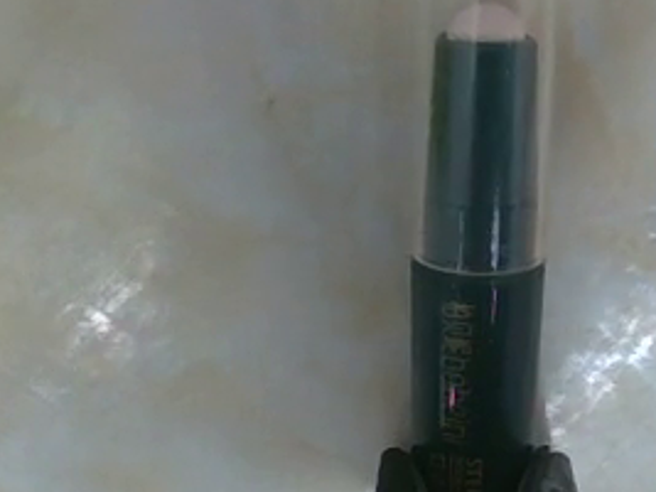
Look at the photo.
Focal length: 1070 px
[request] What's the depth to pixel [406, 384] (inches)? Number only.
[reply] 5.7
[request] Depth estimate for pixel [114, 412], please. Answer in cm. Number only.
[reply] 14.7
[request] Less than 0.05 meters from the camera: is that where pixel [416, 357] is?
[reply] no
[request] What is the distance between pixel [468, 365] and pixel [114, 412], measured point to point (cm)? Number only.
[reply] 4.9
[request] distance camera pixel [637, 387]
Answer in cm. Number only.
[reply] 14.6
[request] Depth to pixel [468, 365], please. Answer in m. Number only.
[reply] 0.129
